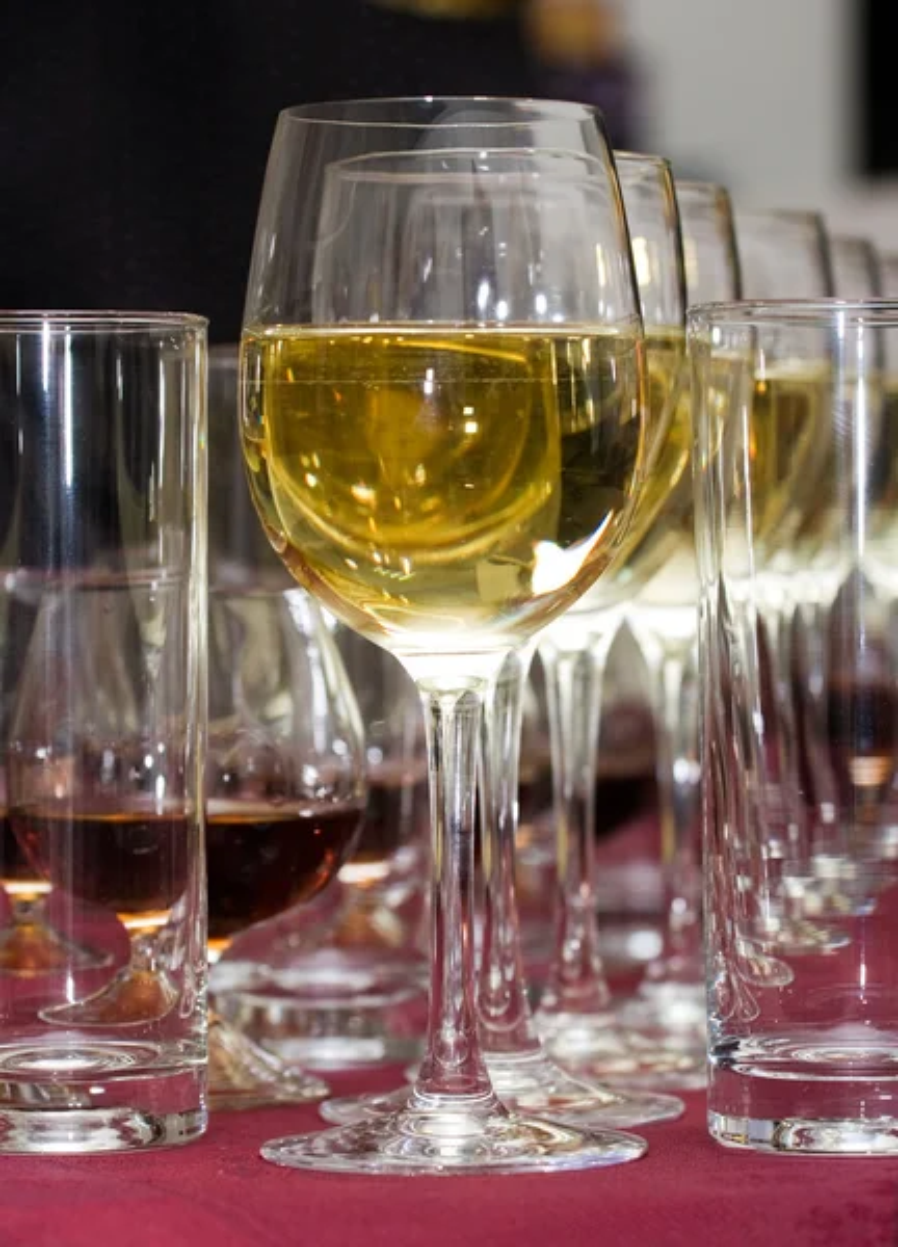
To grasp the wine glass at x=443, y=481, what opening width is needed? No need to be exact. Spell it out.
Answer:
three inches
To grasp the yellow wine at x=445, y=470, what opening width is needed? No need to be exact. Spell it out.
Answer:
three inches
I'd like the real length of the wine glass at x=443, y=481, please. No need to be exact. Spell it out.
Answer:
eight inches
